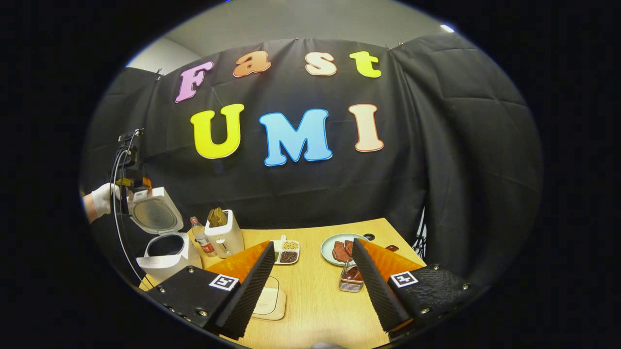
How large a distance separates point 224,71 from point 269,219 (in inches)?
40.95

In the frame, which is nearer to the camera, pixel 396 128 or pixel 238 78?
pixel 238 78

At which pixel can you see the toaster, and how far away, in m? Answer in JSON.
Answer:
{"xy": [224, 235], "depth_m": 0.467}

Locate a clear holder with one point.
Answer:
(351, 284)

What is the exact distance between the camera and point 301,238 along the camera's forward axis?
650 mm

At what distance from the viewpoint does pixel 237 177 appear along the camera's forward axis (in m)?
0.735

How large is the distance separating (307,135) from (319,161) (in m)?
0.158

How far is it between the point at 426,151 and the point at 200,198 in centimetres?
134.4

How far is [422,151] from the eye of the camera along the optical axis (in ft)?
2.528

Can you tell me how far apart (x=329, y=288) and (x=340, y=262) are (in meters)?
0.126

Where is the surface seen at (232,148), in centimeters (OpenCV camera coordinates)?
(-39.8, -17.0, 70.3)

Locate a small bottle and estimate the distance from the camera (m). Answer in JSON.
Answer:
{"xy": [201, 240], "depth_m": 0.455}

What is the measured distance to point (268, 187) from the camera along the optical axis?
30.10 inches

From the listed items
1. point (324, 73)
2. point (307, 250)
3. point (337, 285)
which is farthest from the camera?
point (324, 73)

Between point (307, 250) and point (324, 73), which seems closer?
point (307, 250)

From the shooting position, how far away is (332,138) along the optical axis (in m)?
0.763

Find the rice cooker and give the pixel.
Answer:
[165,254]

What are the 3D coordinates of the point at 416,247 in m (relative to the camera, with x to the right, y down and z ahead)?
(0.786, 0.594, 0.855)

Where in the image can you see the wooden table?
[315,300]

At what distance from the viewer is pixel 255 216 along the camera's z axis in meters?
0.782

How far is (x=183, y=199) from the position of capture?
0.703m

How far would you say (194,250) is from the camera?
1.325 feet

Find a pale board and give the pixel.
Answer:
(269, 303)
